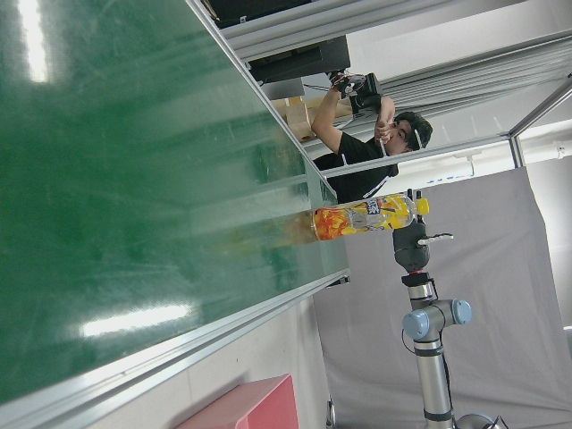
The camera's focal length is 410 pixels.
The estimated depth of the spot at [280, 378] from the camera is 0.77 metres.
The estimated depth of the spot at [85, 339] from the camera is 0.16 metres.
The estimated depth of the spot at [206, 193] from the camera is 0.29 metres.
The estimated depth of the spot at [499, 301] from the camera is 1.57 metres.
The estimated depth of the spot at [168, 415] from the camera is 0.56 metres.
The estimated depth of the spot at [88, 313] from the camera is 0.16 metres.
